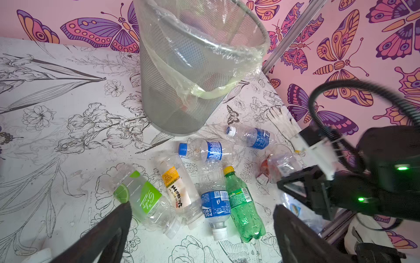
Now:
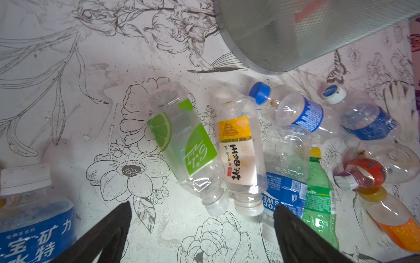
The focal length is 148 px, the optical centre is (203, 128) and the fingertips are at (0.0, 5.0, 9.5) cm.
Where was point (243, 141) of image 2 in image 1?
[176, 180]
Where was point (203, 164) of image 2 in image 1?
[153, 204]
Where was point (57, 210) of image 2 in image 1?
out of view
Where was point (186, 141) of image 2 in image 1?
[139, 195]
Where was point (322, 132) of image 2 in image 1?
[229, 156]
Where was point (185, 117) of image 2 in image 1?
[136, 181]
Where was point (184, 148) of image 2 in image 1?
[139, 199]
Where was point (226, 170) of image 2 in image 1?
[175, 204]
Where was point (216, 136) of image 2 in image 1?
[164, 185]
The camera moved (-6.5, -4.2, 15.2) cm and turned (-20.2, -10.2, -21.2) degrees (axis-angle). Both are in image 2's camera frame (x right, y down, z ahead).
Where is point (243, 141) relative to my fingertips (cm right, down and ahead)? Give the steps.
Same point in image 1: (176, 180)
Lens distortion: small
With the camera's turn undone = (176, 180) rotated by (20.2, 10.2, 21.2) degrees = (196, 119)
Parallax in x = 196 - 243 = -47 px
Pixels from centre = 196 - 203 = -7 px
Depth = (focal length * move right - pixels from centre * move ahead) / parallax = (148 * (-6.5) - (-7) * 15.2) / (-47) = (-962 - (-106.4)) / (-47) = -855.6 / (-47) = 18.2 cm
Right of the camera: about 5.0 cm
Down from the camera: about 1.4 cm
From the fingertips = (right, down, depth) - fingertips = (5.0, 1.4, 18.2) - (0.0, 5.0, 9.5) = (5.0, -3.6, 8.7) cm
Between the fingers? no
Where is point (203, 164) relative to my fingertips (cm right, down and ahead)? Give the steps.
Same point in image 1: (153, 204)
Lens distortion: small, but non-square pixels can throw off triangulation
Depth: about 17.0 cm
Right of the camera: about 0.0 cm
Down from the camera: about 3.9 cm
From the fingertips = (right, down, depth) - fingertips = (0.0, 3.9, 17.0) - (0.0, 5.0, 9.5) = (0.0, -1.1, 7.5) cm
Between the fingers? no
